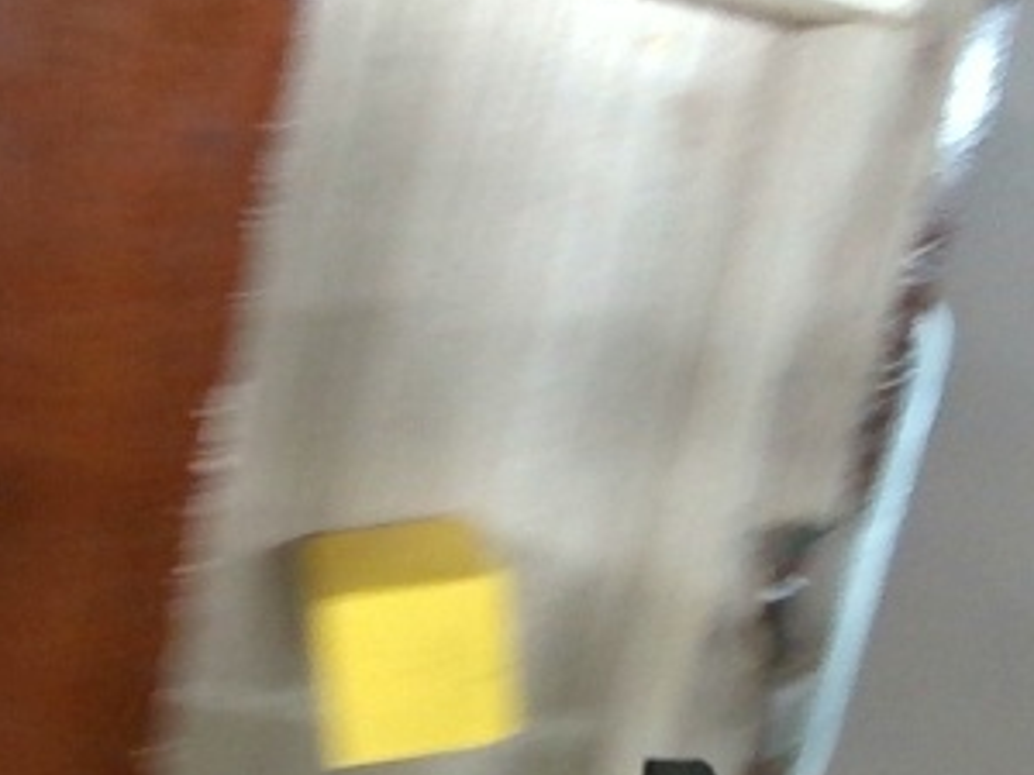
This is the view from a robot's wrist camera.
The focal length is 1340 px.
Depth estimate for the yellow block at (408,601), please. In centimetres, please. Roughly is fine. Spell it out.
Thirty-five centimetres.
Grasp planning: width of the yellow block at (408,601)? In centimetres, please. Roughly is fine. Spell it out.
Six centimetres.
